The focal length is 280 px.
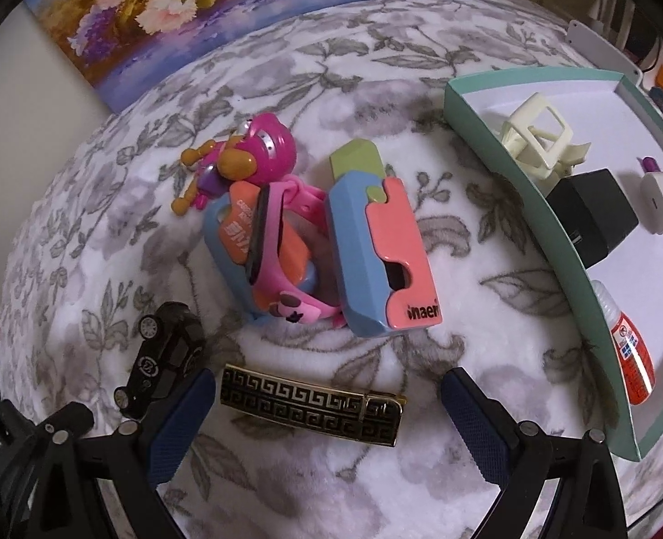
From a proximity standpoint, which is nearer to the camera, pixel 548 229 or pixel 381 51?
pixel 548 229

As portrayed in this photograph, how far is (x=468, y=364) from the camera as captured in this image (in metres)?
0.108

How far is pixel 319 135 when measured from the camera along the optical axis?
162mm

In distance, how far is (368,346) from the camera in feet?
0.392

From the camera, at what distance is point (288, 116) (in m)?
0.174

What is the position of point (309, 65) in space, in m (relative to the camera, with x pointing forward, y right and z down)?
(0.190, -0.018, -0.174)

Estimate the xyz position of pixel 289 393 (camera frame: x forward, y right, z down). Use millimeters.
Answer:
(105, -17, 50)

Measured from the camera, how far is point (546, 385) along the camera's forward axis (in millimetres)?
95

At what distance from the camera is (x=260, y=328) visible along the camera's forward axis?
13.2cm

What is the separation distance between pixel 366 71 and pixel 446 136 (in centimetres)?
9.0

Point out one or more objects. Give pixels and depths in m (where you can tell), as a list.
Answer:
- flower painting (148,17)
- teal tray (547,221): 0.096 m
- pink-and-blue box (384,258): 0.102 m
- pink watch pack (266,244): 0.100 m
- black-and-gold hair clip (312,406): 0.101 m
- black toy car (161,358): 0.109 m

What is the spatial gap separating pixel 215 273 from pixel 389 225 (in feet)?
0.320

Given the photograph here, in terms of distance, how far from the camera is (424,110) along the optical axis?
154 millimetres

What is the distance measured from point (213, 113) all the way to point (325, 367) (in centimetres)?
21.3

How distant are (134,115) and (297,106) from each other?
256 mm

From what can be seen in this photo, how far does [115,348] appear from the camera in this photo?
0.149 metres

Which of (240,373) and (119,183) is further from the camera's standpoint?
(119,183)

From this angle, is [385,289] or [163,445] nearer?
[163,445]
